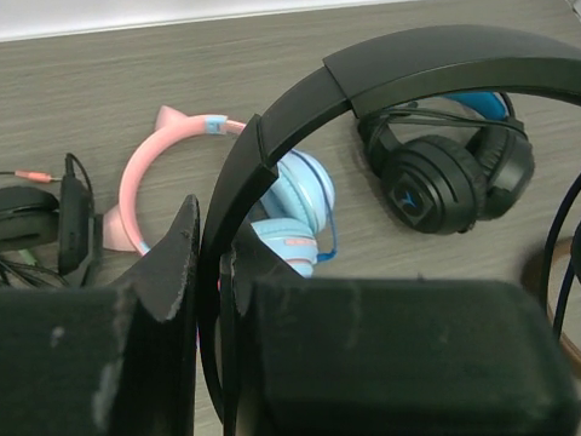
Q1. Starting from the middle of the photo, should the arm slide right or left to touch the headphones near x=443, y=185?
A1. right

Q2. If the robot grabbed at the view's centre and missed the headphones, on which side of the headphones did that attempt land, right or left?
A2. left

